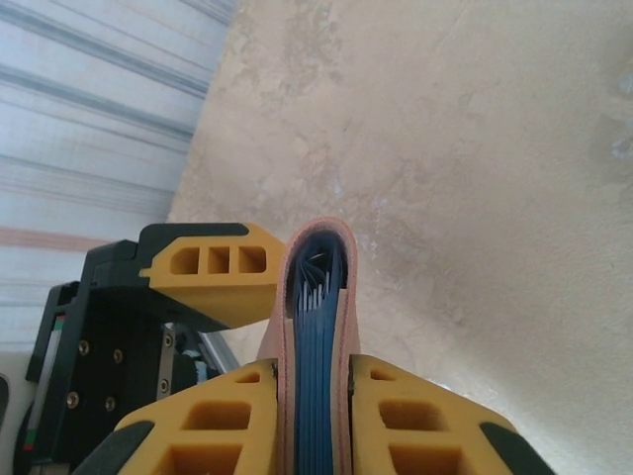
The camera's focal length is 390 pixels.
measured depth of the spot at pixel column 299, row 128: 15 inches
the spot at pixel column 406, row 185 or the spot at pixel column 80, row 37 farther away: the spot at pixel column 80, row 37
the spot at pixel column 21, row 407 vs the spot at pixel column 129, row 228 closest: the spot at pixel column 21, row 407
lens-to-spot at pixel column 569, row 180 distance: 8 inches
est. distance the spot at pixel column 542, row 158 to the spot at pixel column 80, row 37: 22 inches
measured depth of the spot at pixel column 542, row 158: 8 inches
